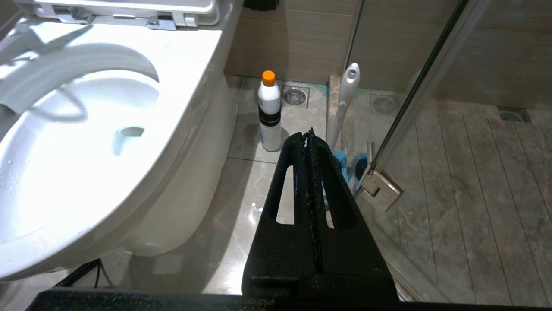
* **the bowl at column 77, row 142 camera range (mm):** 593
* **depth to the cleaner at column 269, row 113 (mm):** 749
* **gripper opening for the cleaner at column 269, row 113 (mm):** 61
